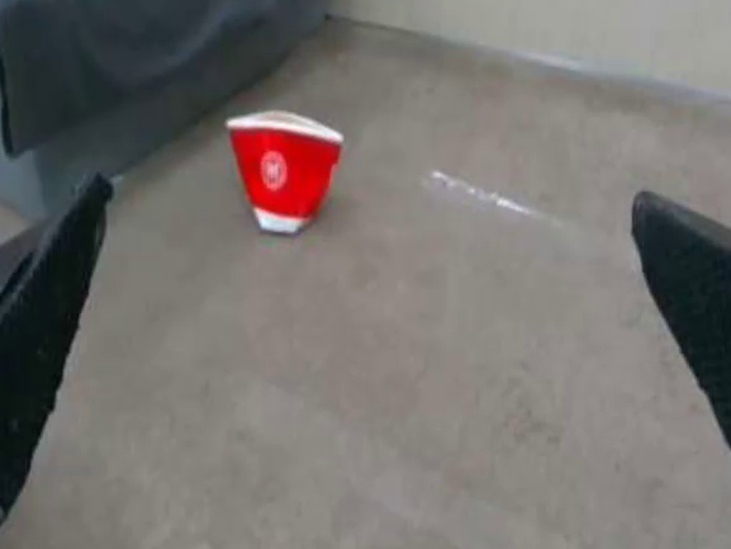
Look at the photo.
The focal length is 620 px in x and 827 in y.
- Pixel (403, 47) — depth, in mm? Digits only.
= 1215
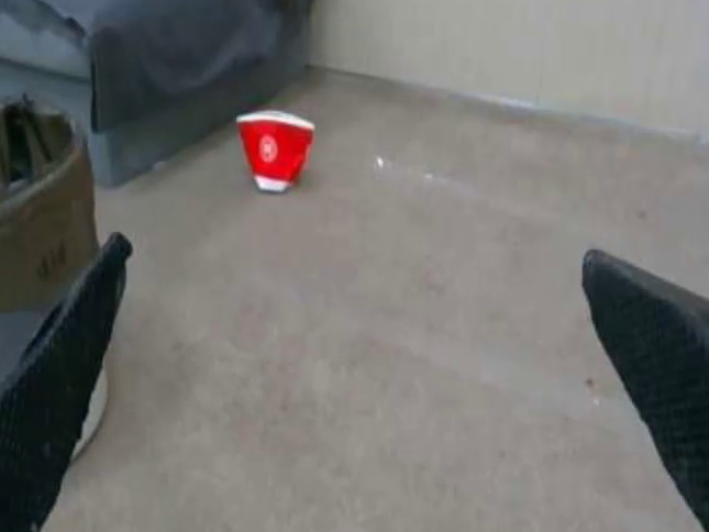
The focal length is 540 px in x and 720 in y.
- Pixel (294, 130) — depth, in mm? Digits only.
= 1004
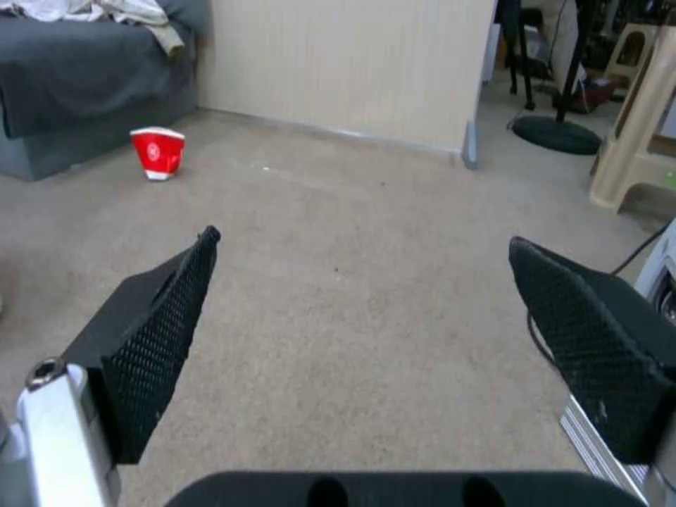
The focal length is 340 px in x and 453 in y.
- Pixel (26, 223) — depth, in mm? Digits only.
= 789
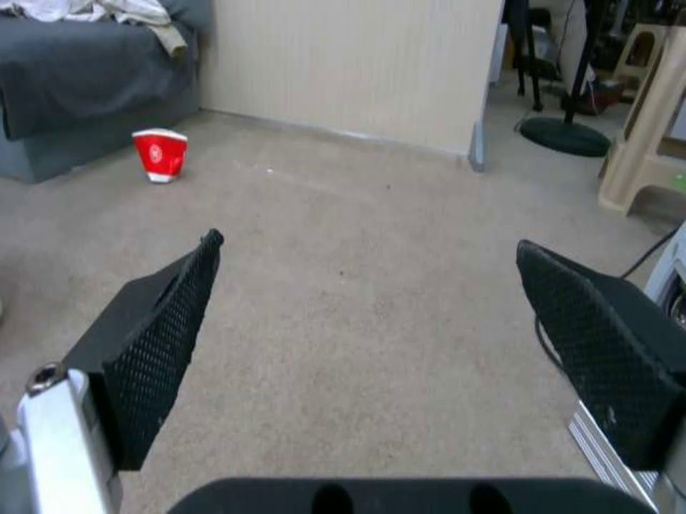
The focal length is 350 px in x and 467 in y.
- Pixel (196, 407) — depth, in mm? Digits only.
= 479
